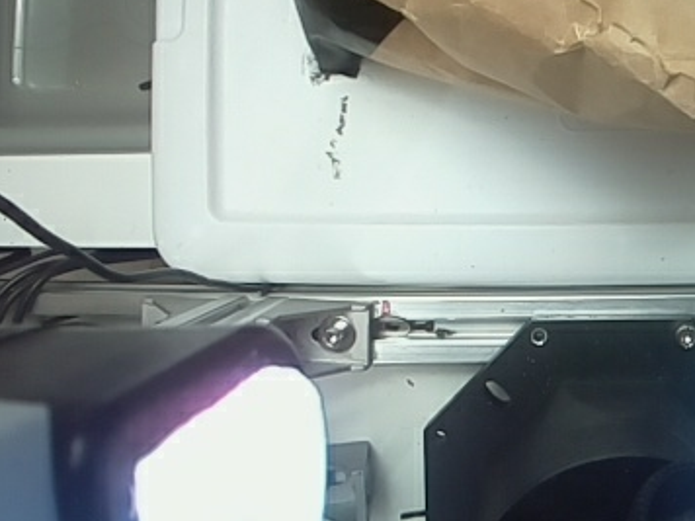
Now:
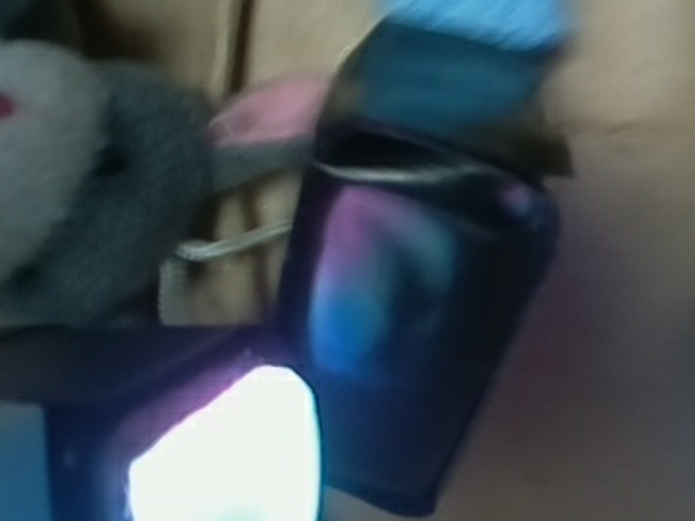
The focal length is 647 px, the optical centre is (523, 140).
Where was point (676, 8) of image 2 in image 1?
out of view
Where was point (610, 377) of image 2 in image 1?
out of view
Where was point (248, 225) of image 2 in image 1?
out of view
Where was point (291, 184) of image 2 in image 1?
out of view
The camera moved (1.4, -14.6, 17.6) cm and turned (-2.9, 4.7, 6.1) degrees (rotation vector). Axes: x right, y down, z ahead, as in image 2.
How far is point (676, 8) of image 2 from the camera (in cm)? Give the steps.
Same point in image 1: out of view, so can't triangulate
Estimated depth ≈ 10.9 cm
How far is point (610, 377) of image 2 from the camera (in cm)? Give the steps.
Same point in image 1: out of view, so can't triangulate
Estimated depth ≈ 10.6 cm
